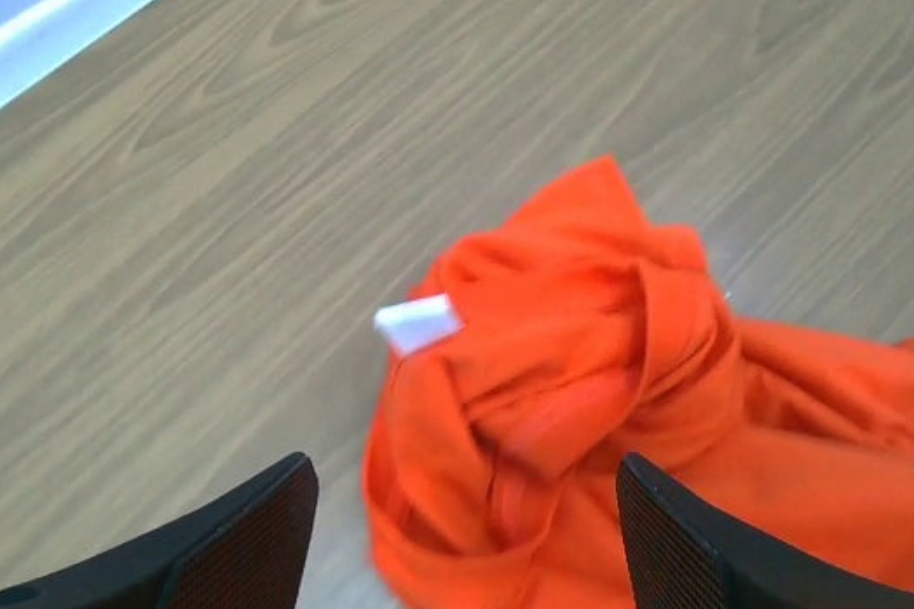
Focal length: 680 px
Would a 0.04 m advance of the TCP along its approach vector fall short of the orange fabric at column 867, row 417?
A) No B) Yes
B
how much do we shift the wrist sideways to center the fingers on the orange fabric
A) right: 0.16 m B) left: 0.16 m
A
